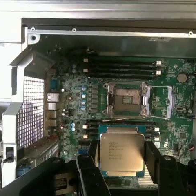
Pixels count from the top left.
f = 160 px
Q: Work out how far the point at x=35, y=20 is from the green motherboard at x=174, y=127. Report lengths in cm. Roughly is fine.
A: 32 cm
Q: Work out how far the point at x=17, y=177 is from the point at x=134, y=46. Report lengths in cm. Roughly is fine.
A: 26 cm
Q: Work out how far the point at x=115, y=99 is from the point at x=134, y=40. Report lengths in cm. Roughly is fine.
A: 14 cm
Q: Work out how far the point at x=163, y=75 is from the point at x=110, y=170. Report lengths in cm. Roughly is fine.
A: 26 cm
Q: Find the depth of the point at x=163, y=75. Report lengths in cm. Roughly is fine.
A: 34 cm
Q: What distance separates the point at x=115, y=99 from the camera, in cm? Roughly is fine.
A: 34 cm
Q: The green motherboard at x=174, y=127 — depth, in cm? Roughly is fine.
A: 34 cm
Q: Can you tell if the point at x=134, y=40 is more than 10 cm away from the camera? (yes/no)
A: yes
